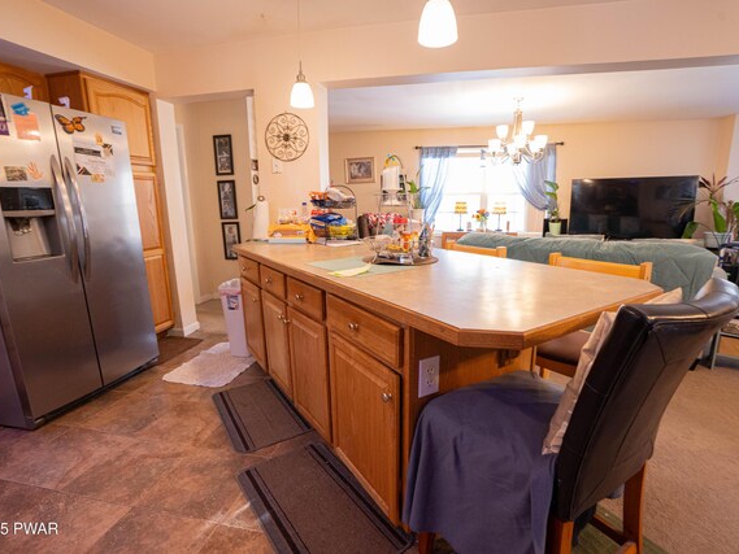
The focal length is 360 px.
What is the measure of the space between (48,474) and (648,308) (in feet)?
7.51

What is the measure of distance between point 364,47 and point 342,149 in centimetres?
399

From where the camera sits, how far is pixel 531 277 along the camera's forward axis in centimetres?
125

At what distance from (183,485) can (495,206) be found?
19.3ft

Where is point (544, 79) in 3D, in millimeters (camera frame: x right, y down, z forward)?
(1718, -1930, 3494)

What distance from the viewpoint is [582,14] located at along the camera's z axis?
85.6 inches

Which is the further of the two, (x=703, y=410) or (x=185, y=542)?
(x=703, y=410)

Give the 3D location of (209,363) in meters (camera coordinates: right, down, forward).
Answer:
(-1.18, 0.64, 2.69)

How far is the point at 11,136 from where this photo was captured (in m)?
1.77

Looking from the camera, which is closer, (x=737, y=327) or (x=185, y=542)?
(x=185, y=542)

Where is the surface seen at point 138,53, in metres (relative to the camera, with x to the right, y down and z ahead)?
(-1.76, -1.70, 2.78)

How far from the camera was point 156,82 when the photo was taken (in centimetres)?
293

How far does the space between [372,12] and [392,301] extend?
2.19 meters

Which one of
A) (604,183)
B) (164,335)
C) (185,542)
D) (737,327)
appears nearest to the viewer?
(185,542)

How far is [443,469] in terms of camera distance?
938 millimetres

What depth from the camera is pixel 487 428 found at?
0.89 metres

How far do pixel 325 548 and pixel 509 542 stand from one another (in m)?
0.70

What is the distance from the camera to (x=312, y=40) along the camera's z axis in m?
2.57

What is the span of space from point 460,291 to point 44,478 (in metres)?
1.95

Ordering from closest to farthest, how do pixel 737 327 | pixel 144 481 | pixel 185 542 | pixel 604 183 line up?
pixel 185 542
pixel 144 481
pixel 737 327
pixel 604 183

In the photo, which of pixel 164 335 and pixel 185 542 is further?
pixel 164 335

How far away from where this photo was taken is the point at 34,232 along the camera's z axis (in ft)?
6.41

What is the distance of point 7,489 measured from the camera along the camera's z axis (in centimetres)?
154
